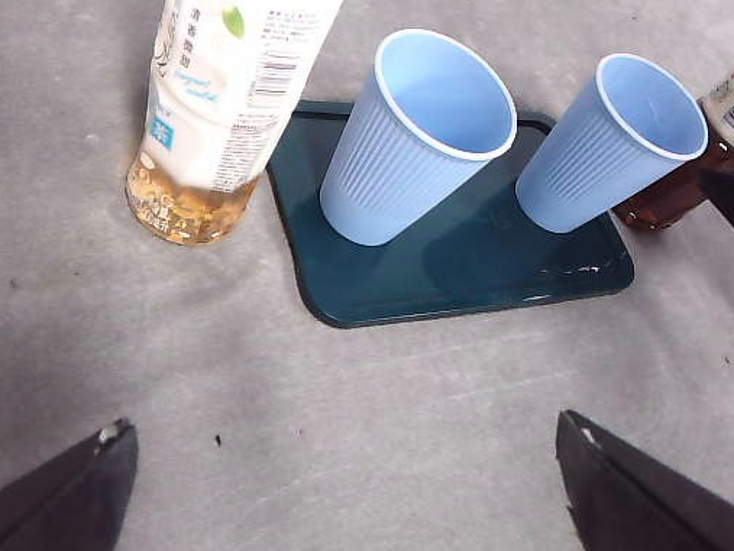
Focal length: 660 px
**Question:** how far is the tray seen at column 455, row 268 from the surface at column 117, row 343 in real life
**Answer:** Just about 212 millimeters.

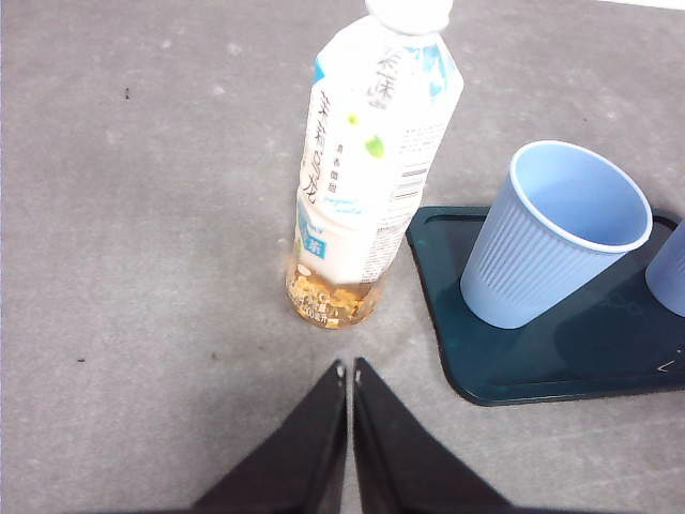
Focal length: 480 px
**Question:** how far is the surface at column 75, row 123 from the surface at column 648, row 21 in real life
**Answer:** Just about 763 millimeters.

